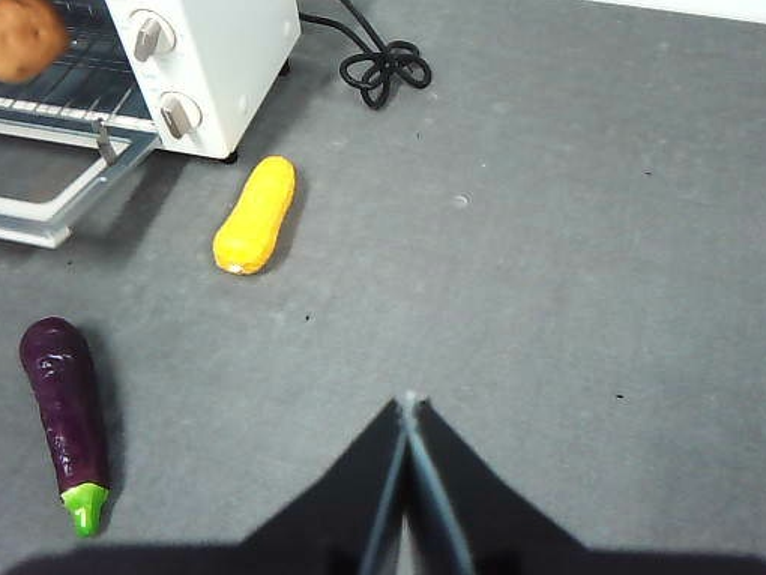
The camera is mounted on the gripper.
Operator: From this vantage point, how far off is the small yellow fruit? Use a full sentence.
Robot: The z-distance from the camera to the small yellow fruit is 22.2in.
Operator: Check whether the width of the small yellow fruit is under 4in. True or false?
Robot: true
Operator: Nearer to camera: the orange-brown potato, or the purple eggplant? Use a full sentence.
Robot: Between the orange-brown potato and the purple eggplant, the lens is nearest to the purple eggplant.
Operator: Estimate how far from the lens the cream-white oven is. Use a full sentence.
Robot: The depth of the cream-white oven is 21.9in.
